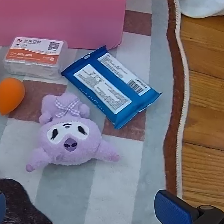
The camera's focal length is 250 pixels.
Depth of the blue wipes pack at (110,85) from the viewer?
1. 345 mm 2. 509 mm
1
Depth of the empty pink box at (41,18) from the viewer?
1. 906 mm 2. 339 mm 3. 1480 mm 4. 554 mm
2
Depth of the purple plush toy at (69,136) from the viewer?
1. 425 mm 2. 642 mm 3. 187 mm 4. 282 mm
4
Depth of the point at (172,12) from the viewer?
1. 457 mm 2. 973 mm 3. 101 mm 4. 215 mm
1
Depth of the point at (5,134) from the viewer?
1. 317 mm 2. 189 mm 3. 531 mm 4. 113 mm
1
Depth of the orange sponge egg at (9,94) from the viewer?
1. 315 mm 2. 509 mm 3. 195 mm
1
